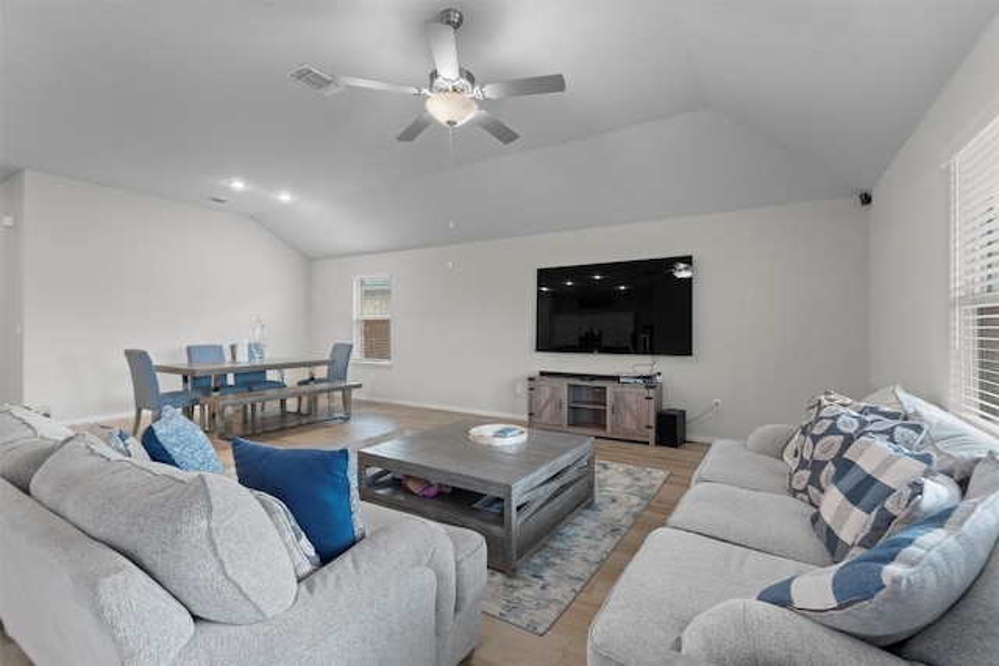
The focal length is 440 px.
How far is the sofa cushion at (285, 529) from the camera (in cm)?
107.6
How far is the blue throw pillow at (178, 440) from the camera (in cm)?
148.5
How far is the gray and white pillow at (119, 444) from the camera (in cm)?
143.5
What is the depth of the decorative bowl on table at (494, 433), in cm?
278.3
